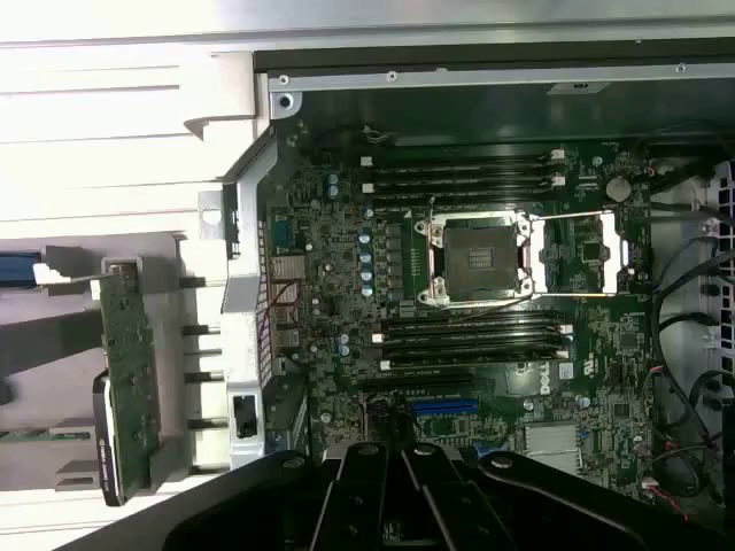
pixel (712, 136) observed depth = 0.35m.
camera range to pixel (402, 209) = 0.36m.
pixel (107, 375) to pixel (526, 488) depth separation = 0.21m.
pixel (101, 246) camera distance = 0.36m.
